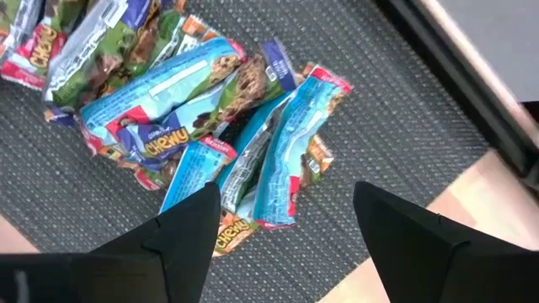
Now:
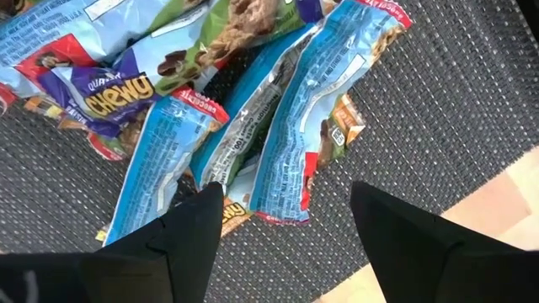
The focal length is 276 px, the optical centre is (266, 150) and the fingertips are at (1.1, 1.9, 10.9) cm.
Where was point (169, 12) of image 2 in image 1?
[198, 89]
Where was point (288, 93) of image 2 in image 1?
[275, 135]
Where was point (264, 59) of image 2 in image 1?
[259, 115]
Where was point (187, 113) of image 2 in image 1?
[209, 152]
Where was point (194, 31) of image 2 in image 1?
[214, 100]
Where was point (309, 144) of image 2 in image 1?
[292, 170]
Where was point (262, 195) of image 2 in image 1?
[261, 206]
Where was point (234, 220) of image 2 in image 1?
[241, 234]
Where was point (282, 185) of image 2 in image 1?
[274, 197]
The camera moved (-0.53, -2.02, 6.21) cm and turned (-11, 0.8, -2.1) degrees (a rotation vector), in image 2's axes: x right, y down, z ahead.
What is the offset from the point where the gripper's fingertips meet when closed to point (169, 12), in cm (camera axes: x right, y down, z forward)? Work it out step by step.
Same point in image 1: (198, 89)
Lens distortion: small
Corrected for the turn = (198, 89) rotated by (11, -0.8, 2.1) degrees = (193, 27)
Shift in x = 193 - 169 = 24 px
Pixels from centre = 193 - 266 = -73 px
Depth = (focal length · move right - pixels from centre · move ahead) / shift = (276 · (-0.53) - (-73) · 6.21) / 24 = (-146.28 - (-453.33)) / 24 = 307.05 / 24 = 12.8 cm
Right of the camera = (x - centre x) · depth / focal length = (169 - 266) · 12.8 / 276 = -4.5 cm
Down from the camera = (y - centre y) · depth / focal length = (12 - 150) · 12.8 / 276 = -6.4 cm
Offset = (right, down, depth) - fingertips = (-4.5, -6.4, 12.8) - (1.1, 1.9, 10.9) = (-5.6, -8.3, 1.9) cm
Would closing now pinch that exact spot? no
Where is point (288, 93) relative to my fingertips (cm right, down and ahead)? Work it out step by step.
Same point in image 1: (275, 135)
Lens distortion: small
Corrected for the turn = (275, 135) rotated by (11, -0.8, 2.1) degrees = (273, 81)
Shift in x = 273 - 288 = -15 px
Pixels from centre = 273 - 266 = 7 px
Depth = (focal length · move right - pixels from centre · move ahead) / shift = (276 · (-0.53) - 7 · 6.21) / (-15) = (-146.28 - 43.47) / (-15) = -189.75 / (-15) = 12.7 cm
Right of the camera = (x - centre x) · depth / focal length = (288 - 266) · 12.7 / 276 = 1.0 cm
Down from the camera = (y - centre y) · depth / focal length = (93 - 150) · 12.7 / 276 = -2.6 cm
Offset = (right, down, depth) - fingertips = (1.0, -2.6, 12.7) - (1.1, 1.9, 10.9) = (-0.1, -4.5, 1.8) cm
Would closing now pinch that exact spot? no
